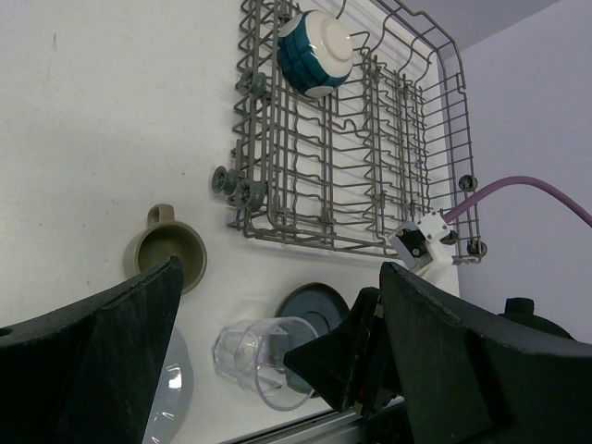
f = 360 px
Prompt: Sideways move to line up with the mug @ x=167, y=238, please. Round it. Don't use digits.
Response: left twelve centimetres

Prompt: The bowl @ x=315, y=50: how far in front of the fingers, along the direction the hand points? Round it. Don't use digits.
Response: thirty-nine centimetres

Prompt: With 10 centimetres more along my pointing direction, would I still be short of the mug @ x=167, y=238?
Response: yep

